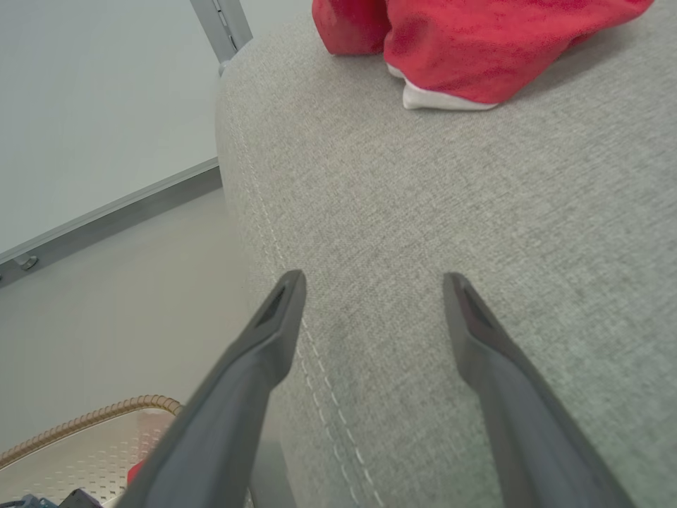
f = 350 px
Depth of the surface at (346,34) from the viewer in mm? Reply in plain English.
The range from the camera to the surface at (346,34) is 192 mm.

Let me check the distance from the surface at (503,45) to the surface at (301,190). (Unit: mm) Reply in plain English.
A string stretched from the surface at (503,45) to the surface at (301,190) would measure 103 mm.

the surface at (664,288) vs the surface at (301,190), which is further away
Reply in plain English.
In this photo, of the surface at (664,288) and the surface at (301,190), the more distant one is the surface at (301,190).

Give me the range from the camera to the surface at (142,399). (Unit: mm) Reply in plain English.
The distance from the camera to the surface at (142,399) is 341 mm.

